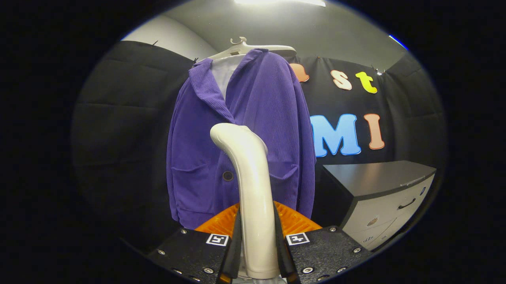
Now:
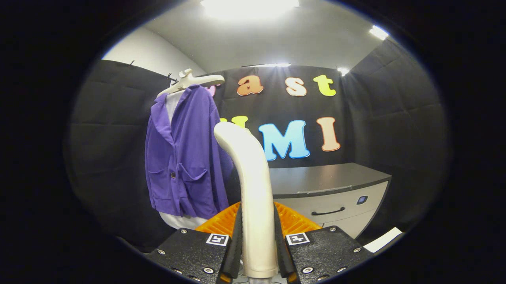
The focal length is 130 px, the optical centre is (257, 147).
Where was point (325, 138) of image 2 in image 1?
[372, 135]
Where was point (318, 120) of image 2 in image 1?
[365, 116]
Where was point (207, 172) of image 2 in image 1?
[297, 170]
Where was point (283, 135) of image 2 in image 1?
[334, 128]
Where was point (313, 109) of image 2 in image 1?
[359, 105]
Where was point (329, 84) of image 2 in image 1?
[370, 81]
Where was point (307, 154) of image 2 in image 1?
[359, 150]
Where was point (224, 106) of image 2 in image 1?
hidden
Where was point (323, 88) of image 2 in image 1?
[365, 85]
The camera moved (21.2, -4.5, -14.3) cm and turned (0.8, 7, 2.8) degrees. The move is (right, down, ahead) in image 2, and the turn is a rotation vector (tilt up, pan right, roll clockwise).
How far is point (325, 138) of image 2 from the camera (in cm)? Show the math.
Match in image 1: (372, 135)
Lens distortion: too large to triangulate
Depth by eye ≈ 87.5 cm
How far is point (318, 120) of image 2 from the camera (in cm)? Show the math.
Match in image 1: (365, 116)
Lens distortion: too large to triangulate
Depth by eye ≈ 89.6 cm
